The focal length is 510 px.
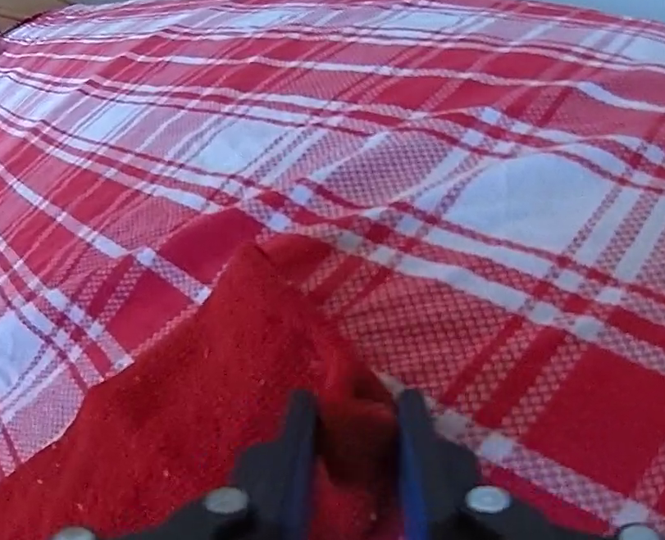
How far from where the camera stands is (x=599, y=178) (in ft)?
0.567

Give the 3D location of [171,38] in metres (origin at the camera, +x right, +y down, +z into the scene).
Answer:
(-0.172, -0.246, 0.475)

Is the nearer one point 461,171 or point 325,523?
point 325,523

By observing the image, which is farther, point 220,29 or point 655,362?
point 220,29

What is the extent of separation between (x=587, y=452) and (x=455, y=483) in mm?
57

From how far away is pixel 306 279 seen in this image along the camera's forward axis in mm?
185

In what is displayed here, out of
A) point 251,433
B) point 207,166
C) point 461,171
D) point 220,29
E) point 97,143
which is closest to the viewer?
point 251,433

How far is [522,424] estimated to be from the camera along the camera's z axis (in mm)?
124

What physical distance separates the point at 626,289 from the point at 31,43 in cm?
110.9

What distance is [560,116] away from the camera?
20.6cm

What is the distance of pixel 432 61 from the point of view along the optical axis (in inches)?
11.12

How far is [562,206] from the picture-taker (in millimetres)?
170

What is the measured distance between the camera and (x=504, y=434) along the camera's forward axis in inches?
4.87

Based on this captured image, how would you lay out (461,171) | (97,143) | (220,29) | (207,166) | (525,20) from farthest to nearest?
(220,29)
(97,143)
(525,20)
(207,166)
(461,171)

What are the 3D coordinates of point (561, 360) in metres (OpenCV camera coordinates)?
(0.066, 0.026, 0.133)

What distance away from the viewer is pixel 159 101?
36.6 cm

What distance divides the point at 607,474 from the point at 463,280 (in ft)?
0.256

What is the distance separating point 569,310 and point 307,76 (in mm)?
238

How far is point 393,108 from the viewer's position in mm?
254

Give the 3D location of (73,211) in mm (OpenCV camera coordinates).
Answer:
(-172, -40, 302)

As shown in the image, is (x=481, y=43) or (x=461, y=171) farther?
(x=481, y=43)

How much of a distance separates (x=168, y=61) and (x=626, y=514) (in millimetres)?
475

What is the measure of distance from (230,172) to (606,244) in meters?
0.187
